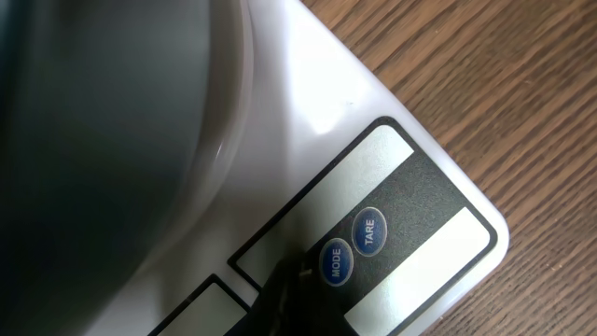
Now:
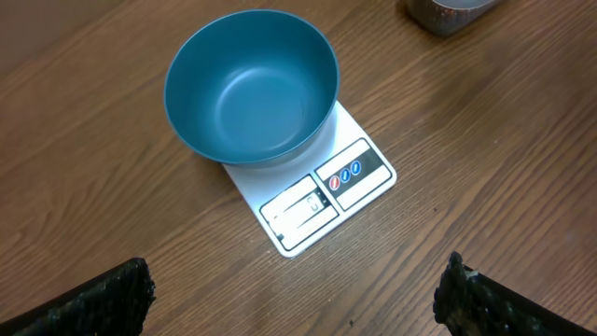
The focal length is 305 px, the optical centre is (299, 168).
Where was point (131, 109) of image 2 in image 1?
out of view
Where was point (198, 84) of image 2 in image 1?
out of view
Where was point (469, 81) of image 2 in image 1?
out of view
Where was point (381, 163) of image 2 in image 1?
[460, 204]
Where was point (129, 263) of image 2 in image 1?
on the gripper
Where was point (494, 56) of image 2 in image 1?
out of view
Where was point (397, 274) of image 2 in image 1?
out of view
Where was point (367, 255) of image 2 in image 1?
out of view
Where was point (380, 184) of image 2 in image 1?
[457, 273]
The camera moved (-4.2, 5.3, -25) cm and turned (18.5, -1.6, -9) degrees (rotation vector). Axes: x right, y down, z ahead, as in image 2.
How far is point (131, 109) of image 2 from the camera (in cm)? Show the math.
Same point in image 1: out of view, so can't triangulate
Estimated depth ≈ 40.7 cm
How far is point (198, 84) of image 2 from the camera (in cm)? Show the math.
Same point in image 1: out of view, so can't triangulate
Estimated depth ≈ 32.6 cm
